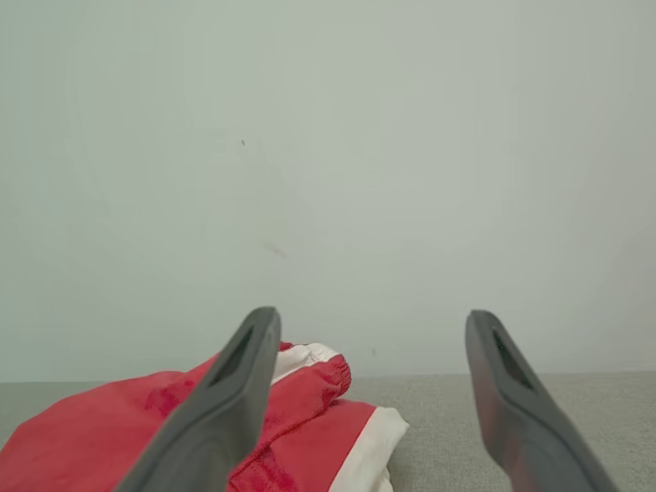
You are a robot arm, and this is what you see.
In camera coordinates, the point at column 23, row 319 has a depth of 85 cm.
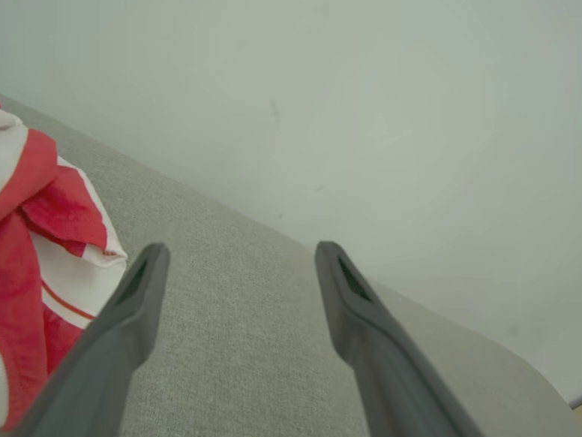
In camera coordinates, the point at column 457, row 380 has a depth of 38 cm.
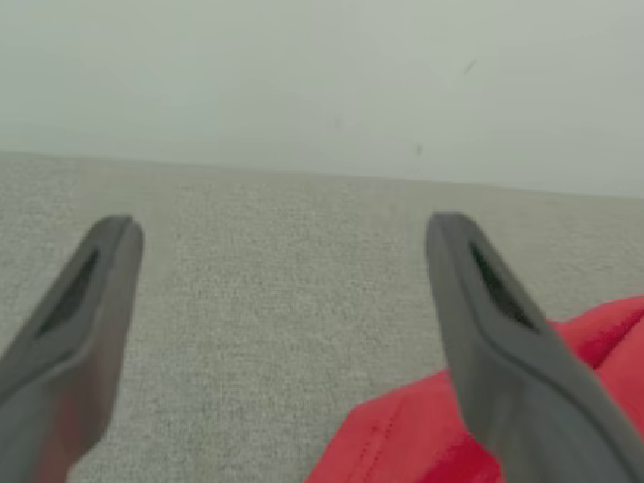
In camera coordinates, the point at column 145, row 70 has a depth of 62 cm.
